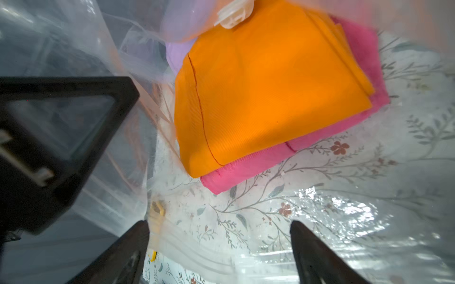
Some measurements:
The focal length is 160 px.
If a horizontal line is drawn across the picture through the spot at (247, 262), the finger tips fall above it.
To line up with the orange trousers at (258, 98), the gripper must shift right.
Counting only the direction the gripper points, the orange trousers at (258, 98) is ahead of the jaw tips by 0.09 m.
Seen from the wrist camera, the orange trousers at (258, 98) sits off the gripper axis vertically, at 0.05 m up.
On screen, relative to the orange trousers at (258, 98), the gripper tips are lower.
